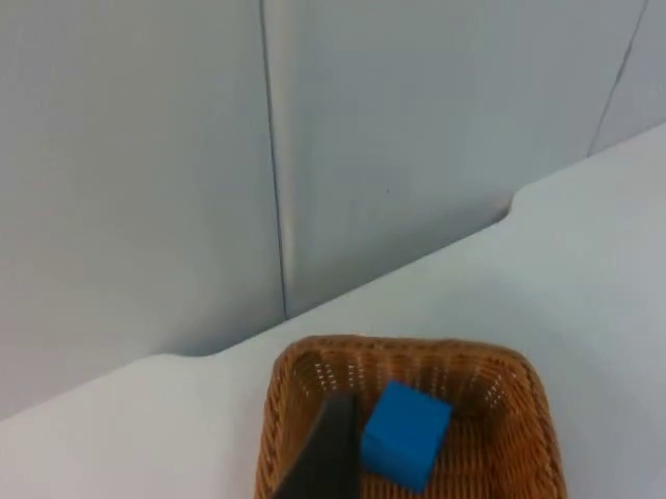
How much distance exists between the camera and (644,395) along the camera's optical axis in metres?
0.529

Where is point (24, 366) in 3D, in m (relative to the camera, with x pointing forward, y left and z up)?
(0.478, 0.232, -0.078)

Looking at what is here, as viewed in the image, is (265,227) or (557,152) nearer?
(265,227)

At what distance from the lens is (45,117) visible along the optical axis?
36.2 centimetres

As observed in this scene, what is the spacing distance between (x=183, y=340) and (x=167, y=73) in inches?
10.02

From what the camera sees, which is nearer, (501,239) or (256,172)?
(256,172)

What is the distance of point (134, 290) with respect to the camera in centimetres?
48.8

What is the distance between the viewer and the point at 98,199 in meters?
0.417

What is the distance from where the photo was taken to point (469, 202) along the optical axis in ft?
2.193

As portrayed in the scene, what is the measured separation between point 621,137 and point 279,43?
50.6 centimetres

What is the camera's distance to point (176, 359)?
543 millimetres

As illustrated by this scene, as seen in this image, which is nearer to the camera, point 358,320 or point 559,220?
point 358,320

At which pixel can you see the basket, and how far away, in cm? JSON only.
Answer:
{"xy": [416, 348], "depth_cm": 48.0}

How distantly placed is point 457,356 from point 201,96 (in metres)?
0.259

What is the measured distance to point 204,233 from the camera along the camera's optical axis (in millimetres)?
488

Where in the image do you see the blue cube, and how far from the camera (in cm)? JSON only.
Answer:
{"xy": [406, 435], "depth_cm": 43.3}

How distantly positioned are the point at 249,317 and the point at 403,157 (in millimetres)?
202

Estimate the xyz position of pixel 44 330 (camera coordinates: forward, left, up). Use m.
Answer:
(0.466, 0.212, -0.050)

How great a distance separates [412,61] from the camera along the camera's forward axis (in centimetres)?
49.0
